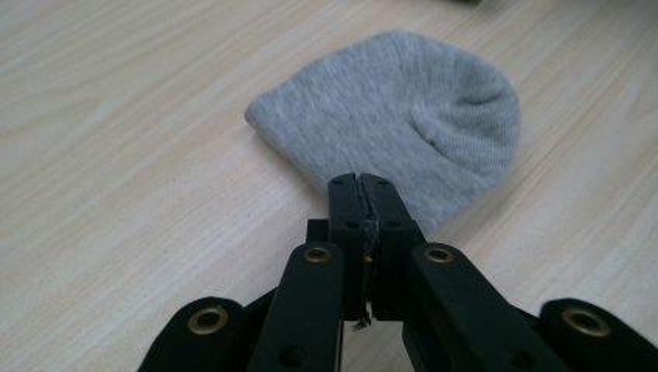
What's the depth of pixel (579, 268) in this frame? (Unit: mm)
113 mm
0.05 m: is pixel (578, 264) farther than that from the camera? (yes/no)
Yes
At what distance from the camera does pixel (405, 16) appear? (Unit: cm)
17.5 cm
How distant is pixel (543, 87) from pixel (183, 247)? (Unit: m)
0.165 m
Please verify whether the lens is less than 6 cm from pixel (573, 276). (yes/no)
No
